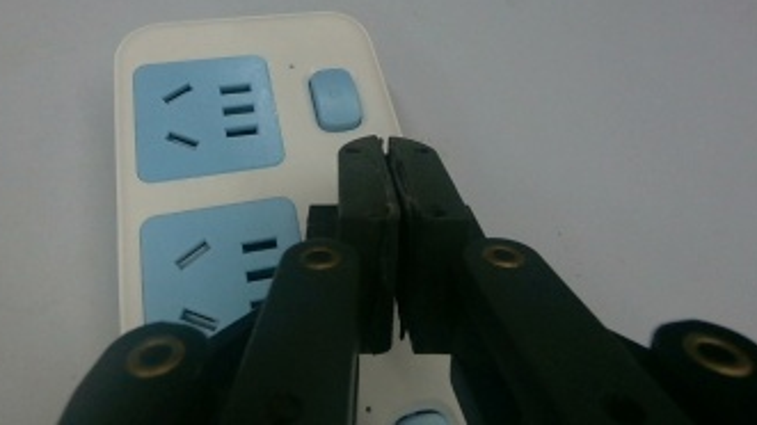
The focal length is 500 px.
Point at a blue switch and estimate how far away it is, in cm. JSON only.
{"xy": [335, 99], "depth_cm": 12.7}
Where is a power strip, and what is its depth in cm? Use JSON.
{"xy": [248, 92], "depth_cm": 12.7}
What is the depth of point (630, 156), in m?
0.170
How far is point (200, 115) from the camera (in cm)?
12.1
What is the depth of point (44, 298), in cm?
12.4
